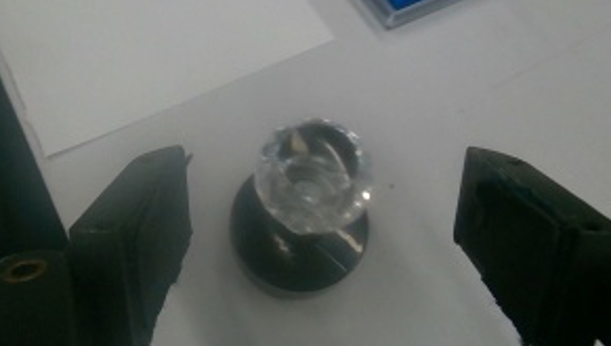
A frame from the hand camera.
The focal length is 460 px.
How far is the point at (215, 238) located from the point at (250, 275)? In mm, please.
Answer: The distance is about 21 millimetres.
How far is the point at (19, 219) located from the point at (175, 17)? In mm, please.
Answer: The distance is about 121 millimetres.
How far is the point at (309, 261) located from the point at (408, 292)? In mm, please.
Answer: The distance is about 50 millimetres.
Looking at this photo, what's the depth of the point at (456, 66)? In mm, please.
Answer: About 243 millimetres.
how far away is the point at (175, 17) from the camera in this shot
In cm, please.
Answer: Maybe 23.0 centimetres.
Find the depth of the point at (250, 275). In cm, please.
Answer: Approximately 18.4 centimetres.
